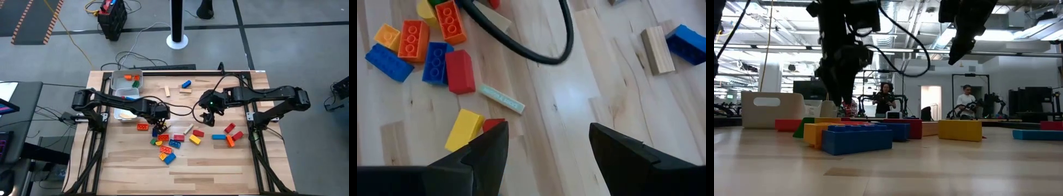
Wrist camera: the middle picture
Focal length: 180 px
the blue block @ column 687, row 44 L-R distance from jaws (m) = right by 0.213
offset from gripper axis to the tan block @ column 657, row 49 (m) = right by 0.179, up by 0.033
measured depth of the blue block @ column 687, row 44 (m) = 0.256
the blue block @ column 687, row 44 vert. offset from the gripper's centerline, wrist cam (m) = up by 0.041
